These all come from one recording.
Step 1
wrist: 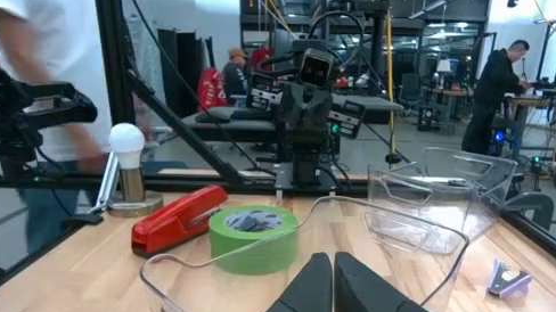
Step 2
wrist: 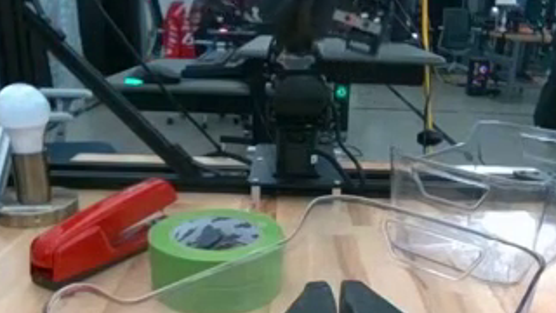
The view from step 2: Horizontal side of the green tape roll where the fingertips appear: right
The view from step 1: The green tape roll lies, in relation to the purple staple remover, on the left side of it in the image.
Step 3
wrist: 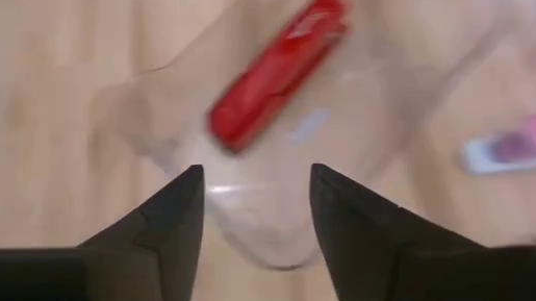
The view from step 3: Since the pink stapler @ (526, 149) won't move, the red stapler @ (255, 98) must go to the right in the image to meet it.
